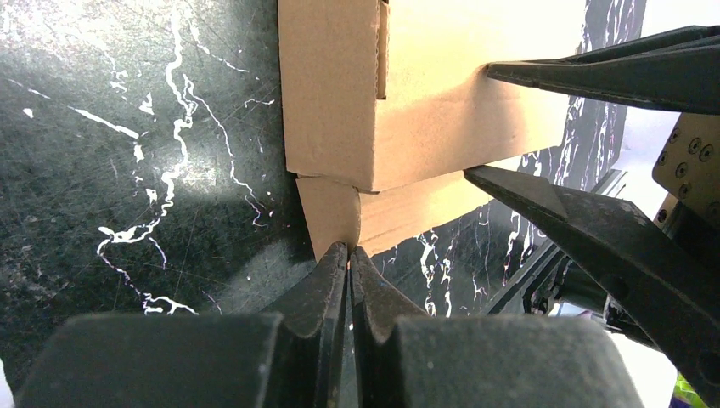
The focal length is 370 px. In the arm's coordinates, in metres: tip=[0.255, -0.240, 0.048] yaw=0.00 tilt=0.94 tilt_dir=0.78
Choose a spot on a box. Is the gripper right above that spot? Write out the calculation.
Box: pixel (398, 116)
Where the gripper would land: (306, 234)
Gap right in the image ≈ 0.006 m
Gap up in the image ≈ 0.053 m
Image right, in the arm's axes = (cos(yaw), sin(yaw)) = (cos(0.00), sin(0.00)) = (1.000, 0.000)
Image up, in the arm's axes = (-sin(yaw), cos(yaw)) = (0.000, 1.000)
Move = gap right × image right + gap up × image up = 0.006 × (1.000, 0.000) + 0.053 × (0.000, 1.000) = (0.006, 0.053) m
Target = tip + move = (0.255, -0.240) + (0.006, 0.053) = (0.261, -0.187) m
Distance to move = √(0.006² + 0.053²) = 0.053 m
Lined up (within 0.02 m)? 0.053 ≥ 0.02, so no
